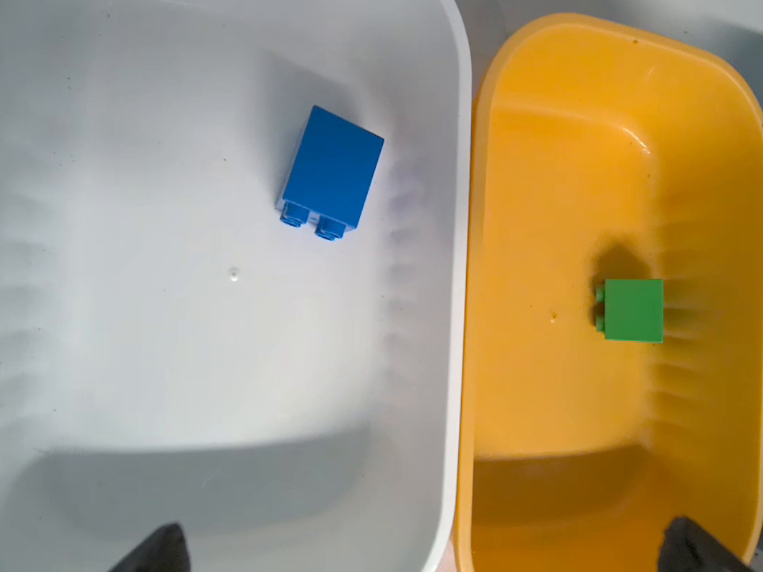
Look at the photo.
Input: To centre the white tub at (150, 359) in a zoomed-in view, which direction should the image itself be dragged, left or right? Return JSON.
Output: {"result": "right"}
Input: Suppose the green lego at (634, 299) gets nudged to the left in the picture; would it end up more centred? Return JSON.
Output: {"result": "yes"}
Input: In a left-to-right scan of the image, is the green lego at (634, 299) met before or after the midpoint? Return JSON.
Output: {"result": "after"}
